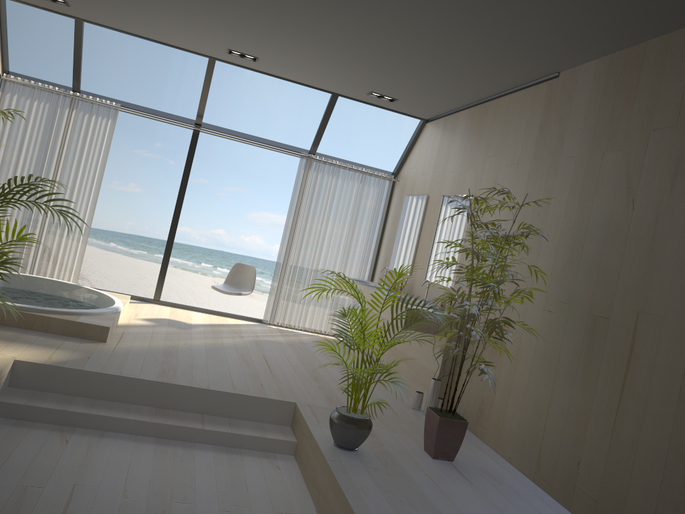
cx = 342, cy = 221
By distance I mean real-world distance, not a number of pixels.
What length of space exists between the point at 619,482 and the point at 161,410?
274 cm

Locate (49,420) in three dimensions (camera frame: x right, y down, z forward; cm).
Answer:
(-174, 118, 351)

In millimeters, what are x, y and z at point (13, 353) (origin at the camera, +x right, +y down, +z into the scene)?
(-2133, 851, 3834)

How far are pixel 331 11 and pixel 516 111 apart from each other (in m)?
1.76

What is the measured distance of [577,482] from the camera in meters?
3.28

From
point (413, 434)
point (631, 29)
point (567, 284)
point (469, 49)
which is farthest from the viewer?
point (469, 49)

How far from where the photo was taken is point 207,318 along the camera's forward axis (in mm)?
6611

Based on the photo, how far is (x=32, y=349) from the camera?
4.00m

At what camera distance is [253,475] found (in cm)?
345

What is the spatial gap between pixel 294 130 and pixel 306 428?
14178 millimetres

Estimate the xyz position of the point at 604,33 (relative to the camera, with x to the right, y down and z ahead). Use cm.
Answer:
(158, -114, 357)

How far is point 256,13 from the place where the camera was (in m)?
4.60

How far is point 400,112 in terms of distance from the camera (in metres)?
6.75

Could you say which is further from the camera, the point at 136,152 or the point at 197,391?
the point at 136,152

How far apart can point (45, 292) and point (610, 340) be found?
513 centimetres

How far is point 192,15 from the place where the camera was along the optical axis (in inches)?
198

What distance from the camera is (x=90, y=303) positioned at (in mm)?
5848

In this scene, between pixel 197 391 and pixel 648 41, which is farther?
pixel 197 391

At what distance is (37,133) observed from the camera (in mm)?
6302

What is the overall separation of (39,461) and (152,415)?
806mm

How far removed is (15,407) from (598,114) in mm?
4009

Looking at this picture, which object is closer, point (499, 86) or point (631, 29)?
point (631, 29)

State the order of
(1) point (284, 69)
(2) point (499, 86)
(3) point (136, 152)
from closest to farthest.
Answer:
(2) point (499, 86)
(1) point (284, 69)
(3) point (136, 152)
